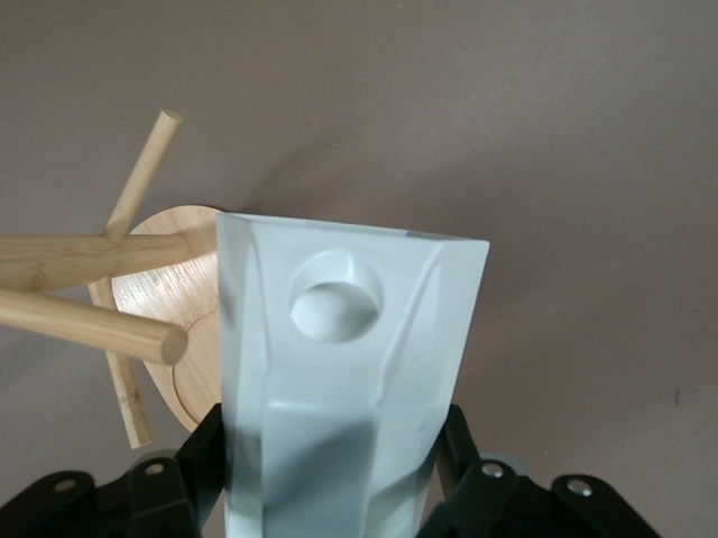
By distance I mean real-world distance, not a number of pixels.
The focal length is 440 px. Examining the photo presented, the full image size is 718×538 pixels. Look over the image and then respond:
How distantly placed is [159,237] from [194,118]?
11.7 centimetres

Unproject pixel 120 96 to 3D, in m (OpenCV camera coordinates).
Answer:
(-0.198, -0.145, 0.353)

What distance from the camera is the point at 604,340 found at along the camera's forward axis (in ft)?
1.370

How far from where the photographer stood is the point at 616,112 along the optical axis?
1.310 ft

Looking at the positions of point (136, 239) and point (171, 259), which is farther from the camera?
point (171, 259)

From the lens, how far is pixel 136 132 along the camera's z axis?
0.357 meters

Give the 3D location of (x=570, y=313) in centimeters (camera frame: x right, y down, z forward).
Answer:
(19.8, 3.7, 41.1)

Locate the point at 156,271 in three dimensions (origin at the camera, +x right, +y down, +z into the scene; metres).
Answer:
(-0.170, -0.002, 0.357)

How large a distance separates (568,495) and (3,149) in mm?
444

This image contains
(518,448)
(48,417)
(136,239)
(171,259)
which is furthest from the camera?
(518,448)

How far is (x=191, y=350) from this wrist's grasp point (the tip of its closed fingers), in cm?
24.4

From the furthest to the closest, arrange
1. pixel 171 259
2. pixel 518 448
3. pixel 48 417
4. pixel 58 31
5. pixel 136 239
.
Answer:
pixel 518 448 → pixel 48 417 → pixel 58 31 → pixel 171 259 → pixel 136 239

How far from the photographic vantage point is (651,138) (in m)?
0.405

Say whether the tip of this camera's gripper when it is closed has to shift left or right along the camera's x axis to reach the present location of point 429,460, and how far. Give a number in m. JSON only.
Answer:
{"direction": "right", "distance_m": 0.030}

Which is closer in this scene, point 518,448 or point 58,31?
point 58,31

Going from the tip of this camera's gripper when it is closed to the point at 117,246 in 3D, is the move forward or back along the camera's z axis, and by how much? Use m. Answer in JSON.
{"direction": "forward", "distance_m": 0.067}

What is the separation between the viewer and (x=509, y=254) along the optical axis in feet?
1.312

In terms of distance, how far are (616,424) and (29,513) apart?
0.475 metres

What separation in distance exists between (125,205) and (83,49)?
22.3cm

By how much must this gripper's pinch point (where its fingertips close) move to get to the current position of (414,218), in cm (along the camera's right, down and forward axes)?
(5.7, -11.2, 22.3)

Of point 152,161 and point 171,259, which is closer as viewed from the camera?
point 152,161

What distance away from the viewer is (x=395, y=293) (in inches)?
4.27

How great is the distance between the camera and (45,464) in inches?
14.61

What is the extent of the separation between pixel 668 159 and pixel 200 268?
44.0cm

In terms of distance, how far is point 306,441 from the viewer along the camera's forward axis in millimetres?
112

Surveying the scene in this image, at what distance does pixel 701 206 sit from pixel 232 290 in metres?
0.476

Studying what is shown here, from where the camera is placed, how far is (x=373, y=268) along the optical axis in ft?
0.352
